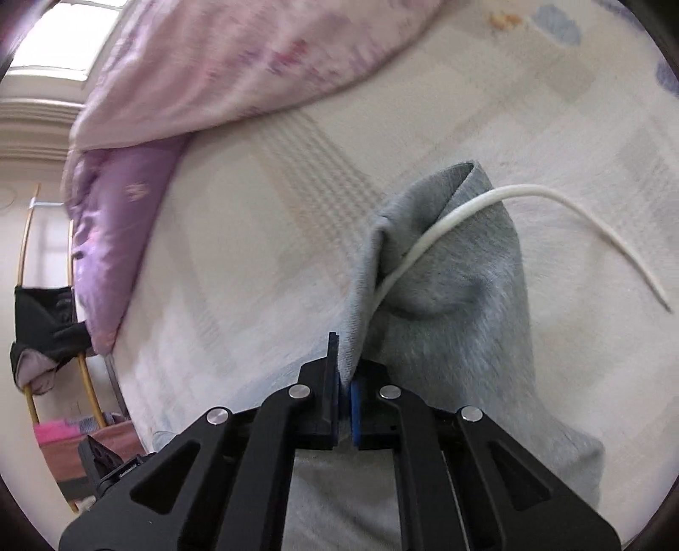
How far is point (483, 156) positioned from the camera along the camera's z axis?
0.140m

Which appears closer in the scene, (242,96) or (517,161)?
(517,161)

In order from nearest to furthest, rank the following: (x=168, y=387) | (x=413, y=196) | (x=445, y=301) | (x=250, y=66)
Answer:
1. (x=413, y=196)
2. (x=445, y=301)
3. (x=250, y=66)
4. (x=168, y=387)

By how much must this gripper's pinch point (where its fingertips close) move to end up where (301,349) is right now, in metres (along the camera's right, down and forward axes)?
(-0.033, 0.025, 0.084)

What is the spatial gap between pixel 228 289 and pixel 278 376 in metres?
0.104

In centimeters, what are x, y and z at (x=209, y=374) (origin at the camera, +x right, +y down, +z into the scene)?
(-16.8, 12.5, 29.0)

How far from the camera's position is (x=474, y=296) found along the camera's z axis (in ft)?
0.427

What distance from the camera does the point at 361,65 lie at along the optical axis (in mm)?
166

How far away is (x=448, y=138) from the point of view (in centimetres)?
15.0

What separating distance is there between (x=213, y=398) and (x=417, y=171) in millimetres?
344

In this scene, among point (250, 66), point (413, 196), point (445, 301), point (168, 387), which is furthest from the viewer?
point (168, 387)

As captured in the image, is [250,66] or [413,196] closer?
[413,196]

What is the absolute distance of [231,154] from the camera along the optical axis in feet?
0.839

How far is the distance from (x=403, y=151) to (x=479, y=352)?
0.141 m

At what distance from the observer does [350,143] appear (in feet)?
0.610

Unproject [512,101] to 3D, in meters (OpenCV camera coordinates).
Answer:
(0.122, -0.124, 0.123)

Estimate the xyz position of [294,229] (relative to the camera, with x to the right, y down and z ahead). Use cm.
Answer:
(-3.7, -3.9, 21.3)

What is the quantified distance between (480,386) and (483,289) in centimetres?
5.8

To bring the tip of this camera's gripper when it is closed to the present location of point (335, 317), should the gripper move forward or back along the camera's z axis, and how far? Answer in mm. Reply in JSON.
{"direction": "forward", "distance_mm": 67}

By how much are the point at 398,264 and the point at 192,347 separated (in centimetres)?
31.2

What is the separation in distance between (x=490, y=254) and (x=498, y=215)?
0.022 m

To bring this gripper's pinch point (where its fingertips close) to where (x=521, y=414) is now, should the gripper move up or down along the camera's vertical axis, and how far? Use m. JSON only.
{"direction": "down", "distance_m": 0.055}

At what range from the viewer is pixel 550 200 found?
120 millimetres

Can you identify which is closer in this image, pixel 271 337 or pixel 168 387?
pixel 271 337

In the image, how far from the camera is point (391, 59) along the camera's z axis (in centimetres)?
16.2

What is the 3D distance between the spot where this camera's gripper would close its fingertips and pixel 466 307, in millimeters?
72

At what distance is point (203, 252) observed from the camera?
281 mm
